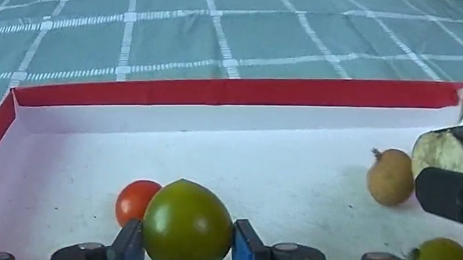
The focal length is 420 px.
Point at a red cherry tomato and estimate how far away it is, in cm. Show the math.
Pixel: (134, 199)
Edge pixels: (119, 225), (146, 180)
Size in the image = √((146 − 119)² + (225 − 180)²) = 52 px
Real size ≈ 2.5 cm
Depth = focal length × real size ÷ size in the image = 420 × 2.5 ÷ 52 = 20.2 cm
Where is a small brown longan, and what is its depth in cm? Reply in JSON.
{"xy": [390, 176], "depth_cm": 20.0}
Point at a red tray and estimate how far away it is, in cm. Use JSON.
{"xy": [236, 94], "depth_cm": 25.8}
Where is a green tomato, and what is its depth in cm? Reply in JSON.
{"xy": [186, 233], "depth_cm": 13.7}
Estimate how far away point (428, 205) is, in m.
0.147
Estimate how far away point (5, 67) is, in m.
0.355
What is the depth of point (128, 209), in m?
0.190
